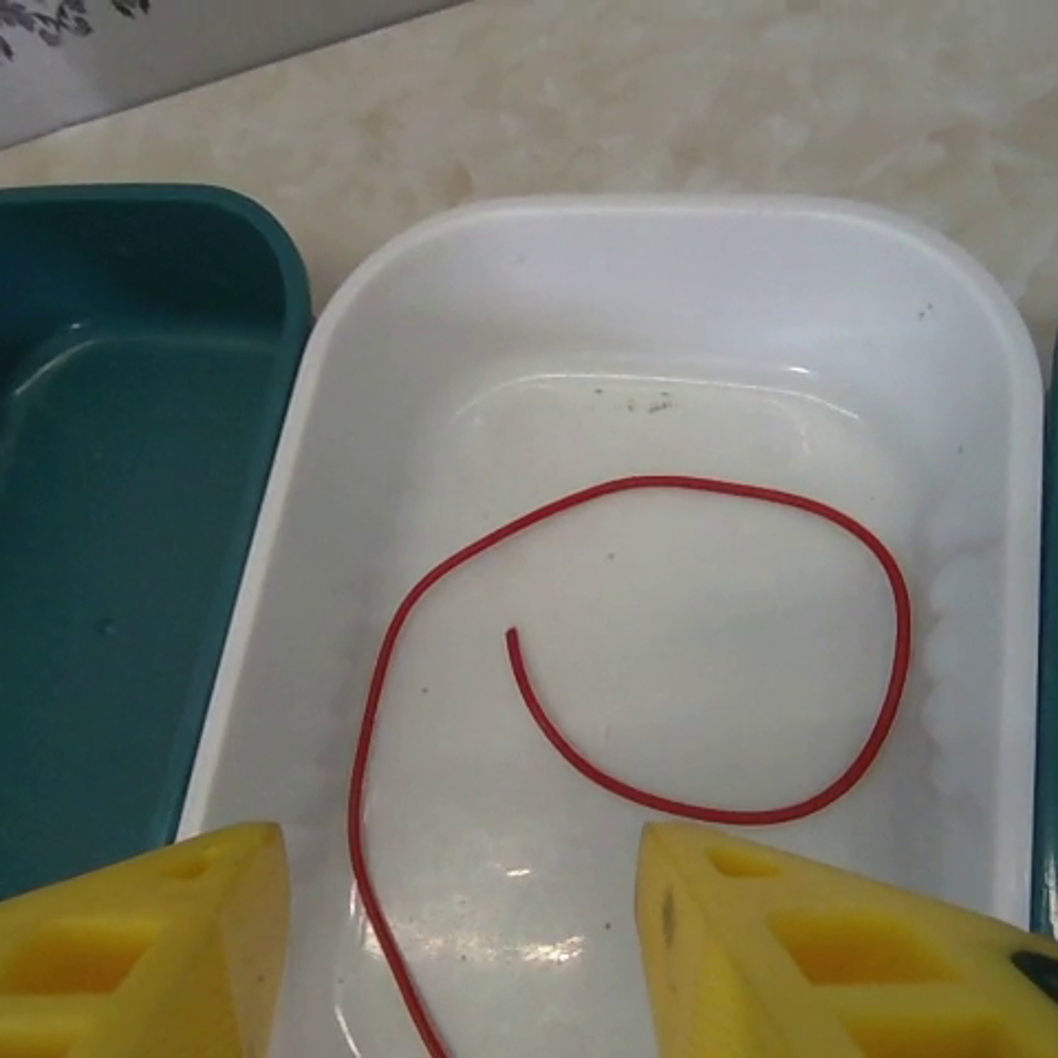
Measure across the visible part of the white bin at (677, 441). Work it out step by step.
Real size: about 16.4 cm
Opposite edges: (232, 627), (1037, 627)
Size in pixels = 1037 - 232 = 805 px
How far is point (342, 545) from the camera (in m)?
0.23
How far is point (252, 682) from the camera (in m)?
0.20
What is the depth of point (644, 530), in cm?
24.7
